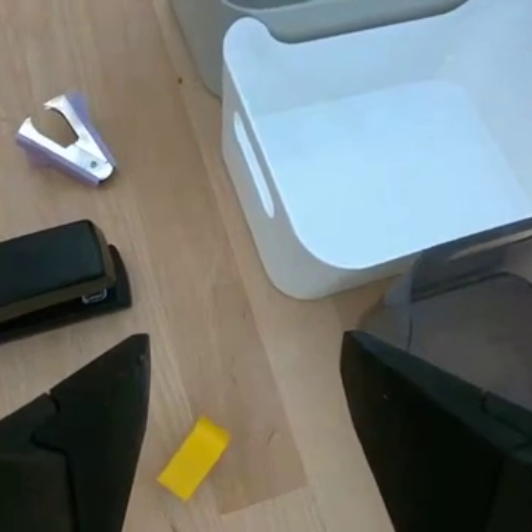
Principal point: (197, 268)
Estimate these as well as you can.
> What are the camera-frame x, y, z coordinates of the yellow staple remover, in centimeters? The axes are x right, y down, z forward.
(-0.1, 8.8, 22.3)
